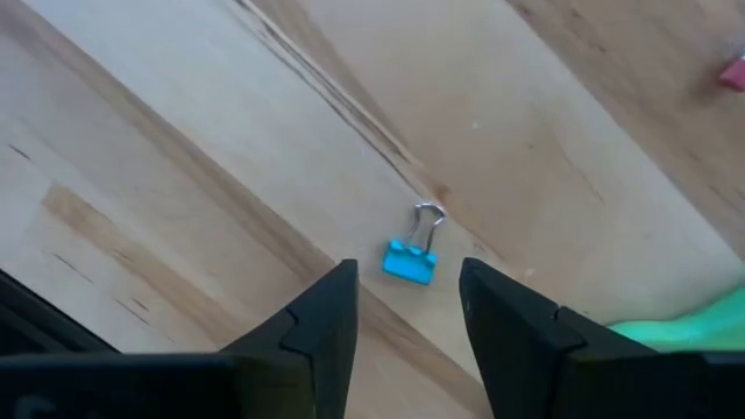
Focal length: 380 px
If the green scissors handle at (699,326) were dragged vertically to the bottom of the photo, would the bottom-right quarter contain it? yes
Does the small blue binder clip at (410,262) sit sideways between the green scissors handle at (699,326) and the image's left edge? yes
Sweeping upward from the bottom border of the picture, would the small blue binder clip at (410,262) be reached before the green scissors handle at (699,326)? no
